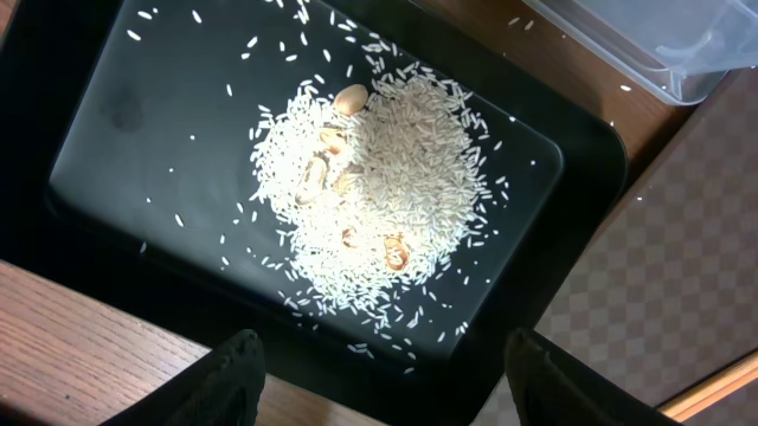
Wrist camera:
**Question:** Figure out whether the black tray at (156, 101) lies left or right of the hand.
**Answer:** Going by the photo, left.

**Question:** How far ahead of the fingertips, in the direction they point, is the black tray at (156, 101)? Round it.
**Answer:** Approx. 0.13 m.

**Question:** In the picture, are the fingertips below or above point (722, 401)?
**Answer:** In the picture, the fingertips are above point (722, 401).

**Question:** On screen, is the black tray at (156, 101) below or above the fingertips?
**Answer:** The black tray at (156, 101) appears above the fingertips in the image.

